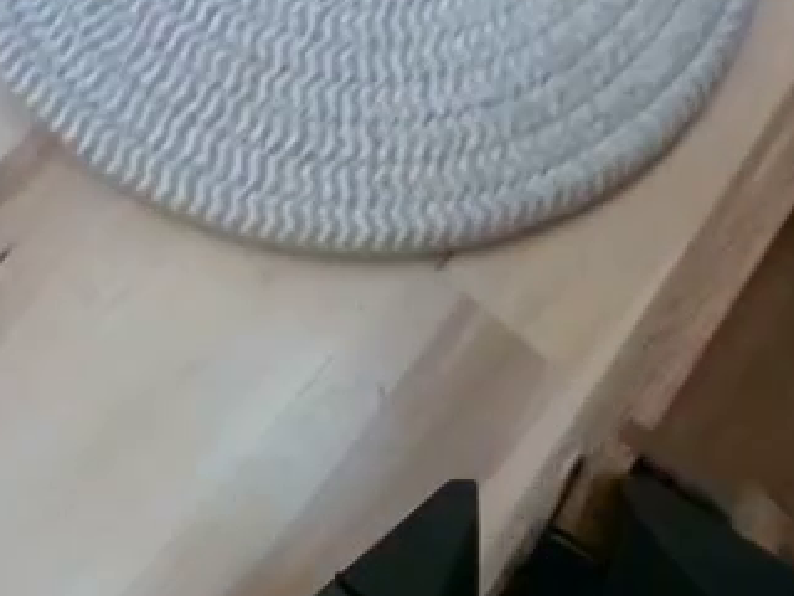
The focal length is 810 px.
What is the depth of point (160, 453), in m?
0.169
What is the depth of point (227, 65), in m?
0.177
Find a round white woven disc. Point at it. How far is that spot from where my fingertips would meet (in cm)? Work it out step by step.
Where the fingertips would meet: pixel (553, 518), depth ≈ 11.0 cm
Round white woven disc: pixel (356, 85), depth ≈ 17.8 cm
Ahead = object depth - fingertip depth = 17.8 - 11.0 = 6.8 cm
Right of the fingertips ≈ -3.7 cm
Down from the fingertips ≈ -8.4 cm
Total distance = sqrt(ahead^2 + right^2 + down^2) = sqrt(6.8^2 + (-3.7)^2 + (-8.4)^2) = 11.4 cm
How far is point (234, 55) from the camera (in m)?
0.177
